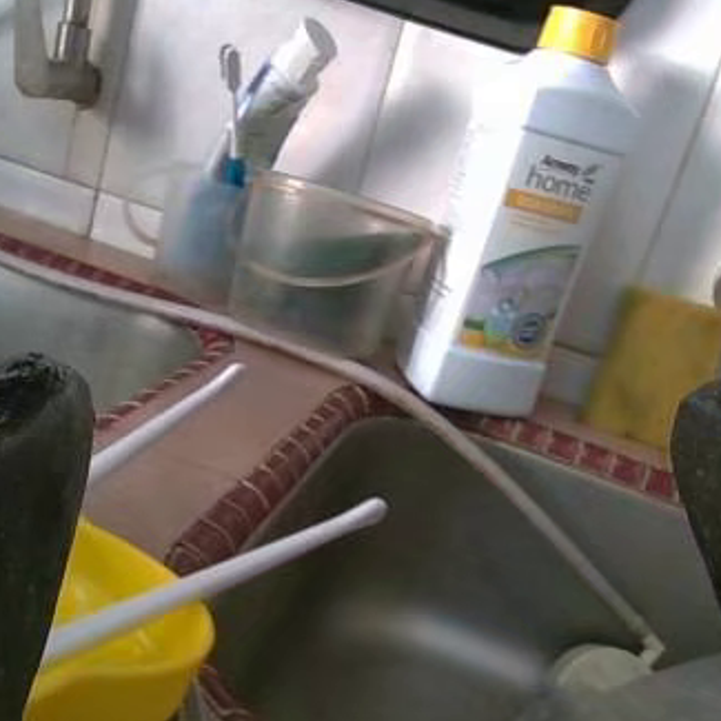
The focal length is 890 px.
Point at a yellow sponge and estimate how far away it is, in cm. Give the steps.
Position in the image: (668, 342)
Edges: (635, 439), (684, 301)
Size in the image = sqrt((684 - 635)^2 + (439 - 301)^2) = 146 px
Actual size ≈ 9.0 cm
Depth = focal length * actual size / size in the image = 890 * 9.0 / 146 = 54.9 cm
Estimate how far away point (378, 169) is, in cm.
60.4
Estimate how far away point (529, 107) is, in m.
0.468
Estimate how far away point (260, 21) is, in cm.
60.4
